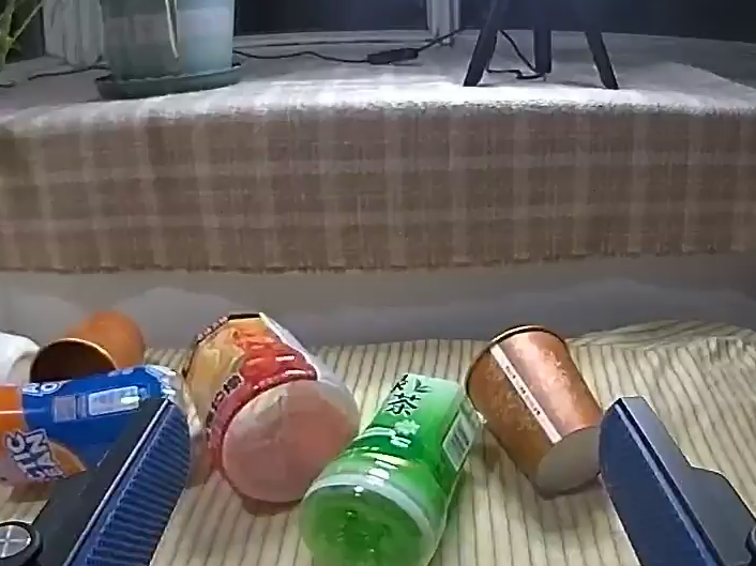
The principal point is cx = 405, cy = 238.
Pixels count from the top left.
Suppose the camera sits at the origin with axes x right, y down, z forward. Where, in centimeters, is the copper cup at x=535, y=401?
(7.6, 9.2, 34.2)
